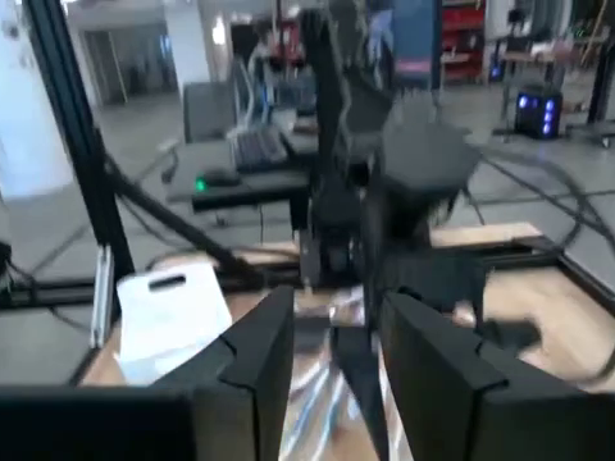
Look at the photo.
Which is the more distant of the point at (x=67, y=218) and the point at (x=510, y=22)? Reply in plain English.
It would be the point at (x=510, y=22).

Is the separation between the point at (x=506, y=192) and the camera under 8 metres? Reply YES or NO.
YES.

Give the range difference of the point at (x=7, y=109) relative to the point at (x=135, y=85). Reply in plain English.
Close to -1.40 metres.

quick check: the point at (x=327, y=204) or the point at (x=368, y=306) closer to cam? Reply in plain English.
The point at (x=368, y=306).

